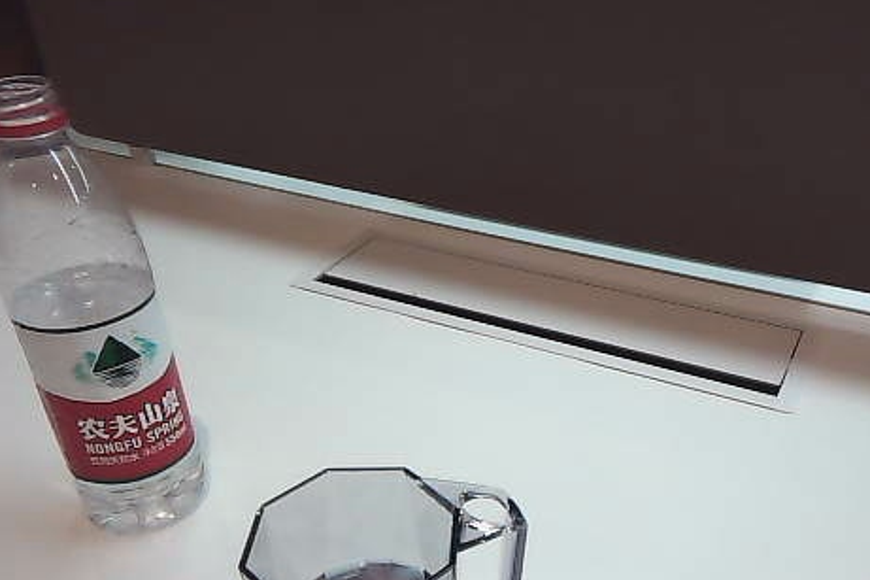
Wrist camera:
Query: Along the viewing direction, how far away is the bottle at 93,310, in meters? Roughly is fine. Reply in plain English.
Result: In camera coordinates, the bottle at 93,310 has a depth of 0.39 m.
